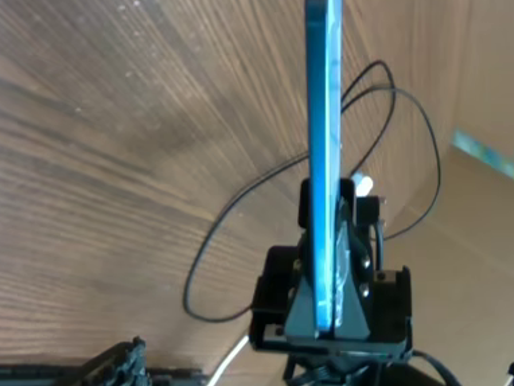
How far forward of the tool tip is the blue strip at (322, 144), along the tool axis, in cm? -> 8.8 centimetres.
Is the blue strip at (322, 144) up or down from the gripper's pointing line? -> Up.
